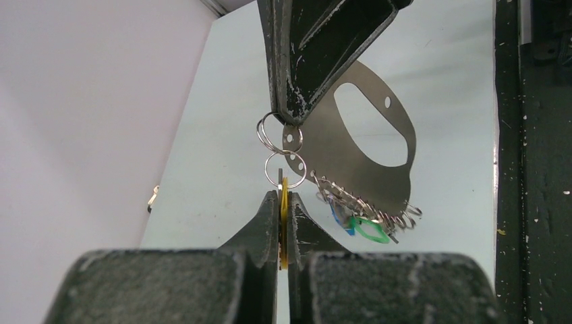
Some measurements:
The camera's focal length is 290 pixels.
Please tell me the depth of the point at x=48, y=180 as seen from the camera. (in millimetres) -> I'd estimate 571 millimetres.
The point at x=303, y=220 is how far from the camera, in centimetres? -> Around 10.3 centimetres.
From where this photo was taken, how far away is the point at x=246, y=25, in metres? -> Its depth is about 0.761 metres.
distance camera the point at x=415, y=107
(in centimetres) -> The depth is 41.1 centimetres.
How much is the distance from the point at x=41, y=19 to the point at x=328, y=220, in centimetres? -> I get 67.4 centimetres.
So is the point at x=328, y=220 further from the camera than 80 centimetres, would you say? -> no
